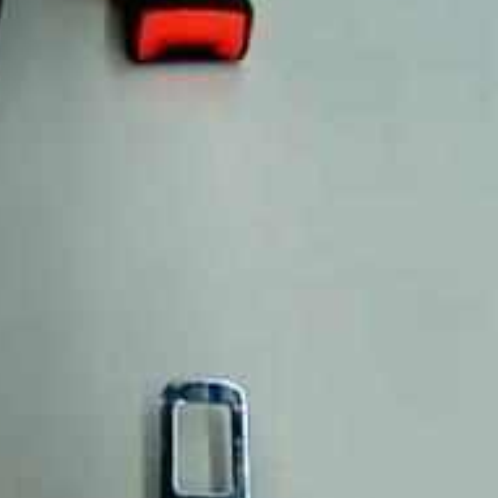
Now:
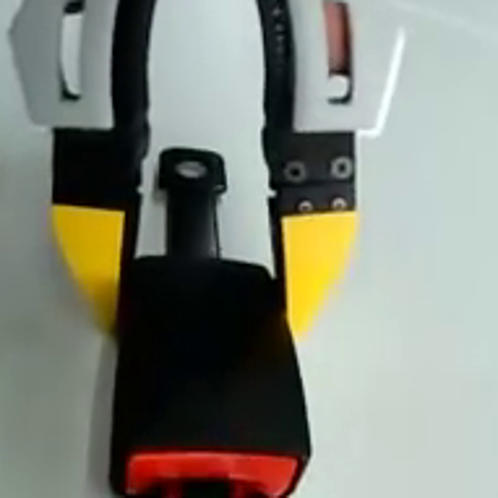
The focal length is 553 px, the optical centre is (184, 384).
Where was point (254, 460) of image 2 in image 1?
[212, 21]
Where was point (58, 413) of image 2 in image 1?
[77, 39]
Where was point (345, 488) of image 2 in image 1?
[278, 71]
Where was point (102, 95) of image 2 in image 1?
out of view
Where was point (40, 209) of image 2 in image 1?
out of view
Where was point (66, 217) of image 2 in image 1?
out of view
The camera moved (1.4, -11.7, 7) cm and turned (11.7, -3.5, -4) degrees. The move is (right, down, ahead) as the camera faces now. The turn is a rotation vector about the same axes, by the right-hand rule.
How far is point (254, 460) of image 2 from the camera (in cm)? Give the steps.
In image 1: (212, 21)
Lens distortion: too large to triangulate
Depth ≈ 13.3 cm
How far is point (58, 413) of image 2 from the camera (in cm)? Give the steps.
In image 1: (77, 39)
Lens distortion: too large to triangulate
Depth ≈ 16.4 cm
